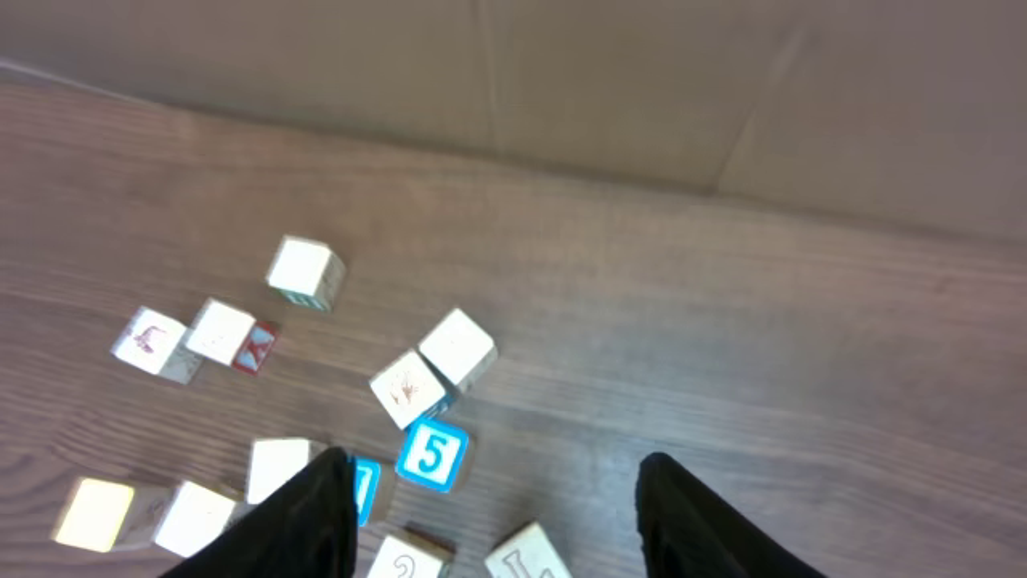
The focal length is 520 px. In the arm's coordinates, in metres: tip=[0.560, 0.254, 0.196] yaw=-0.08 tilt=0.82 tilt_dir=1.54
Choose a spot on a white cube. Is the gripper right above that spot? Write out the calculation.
White cube: at (308, 270)
Spot straight below the gripper: (527, 493)
Offset right in the image ~ -0.129 m
Offset up in the image ~ 0.120 m
Image right, in the arm's axes = (cos(yaw), sin(yaw)) = (cos(-0.08), sin(-0.08)) = (0.997, -0.080)
Image up, in the arm's axes = (-sin(yaw), cos(yaw)) = (0.080, 0.997)
Move = offset right * image right + offset up * image up = -0.129 * (0.997, -0.080) + 0.120 * (0.080, 0.997) = (-0.119, 0.130) m
Target = tip + move = (0.560, 0.254) + (-0.119, 0.130) = (0.441, 0.384) m
Distance to move = sqrt((-0.119)**2 + 0.130**2) = 0.176 m
Lined up (within 0.02 m)? 0.176 >= 0.02, so no
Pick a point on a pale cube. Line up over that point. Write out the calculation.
Pale cube: at (148, 347)
Spot straight below the gripper: (527, 493)
Offset right in the image ~ -0.217 m
Offset up in the image ~ 0.074 m
Image right, in the arm's axes = (cos(yaw), sin(yaw)) = (cos(-0.08), sin(-0.08)) = (0.997, -0.080)
Image up, in the arm's axes = (-sin(yaw), cos(yaw)) = (0.080, 0.997)
Move = offset right * image right + offset up * image up = -0.217 * (0.997, -0.080) + 0.074 * (0.080, 0.997) = (-0.210, 0.091) m
Target = tip + move = (0.560, 0.254) + (-0.210, 0.091) = (0.350, 0.345) m
Distance to move = sqrt((-0.210)**2 + 0.091**2) = 0.229 m
Lined up before the move (within 0.02 m)? 0.229 >= 0.02, so no
